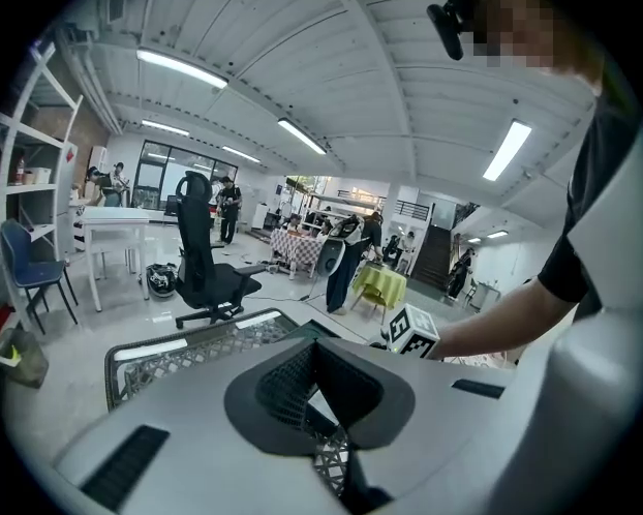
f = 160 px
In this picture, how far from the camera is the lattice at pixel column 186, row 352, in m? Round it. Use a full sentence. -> In camera coordinates, the lattice at pixel column 186, row 352 has a depth of 0.31 m.
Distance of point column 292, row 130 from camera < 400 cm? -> yes
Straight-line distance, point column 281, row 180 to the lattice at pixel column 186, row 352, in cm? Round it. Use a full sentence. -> distance from point column 281, row 180 to the lattice at pixel column 186, row 352 is roughly 604 cm
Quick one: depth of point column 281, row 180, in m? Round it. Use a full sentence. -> Looking through the camera, point column 281, row 180 is about 5.36 m away.
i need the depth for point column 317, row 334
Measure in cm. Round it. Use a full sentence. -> The camera is separated from point column 317, row 334 by 47 cm.
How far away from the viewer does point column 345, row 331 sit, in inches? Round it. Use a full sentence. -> Point column 345, row 331 appears at a camera distance of 67 in.
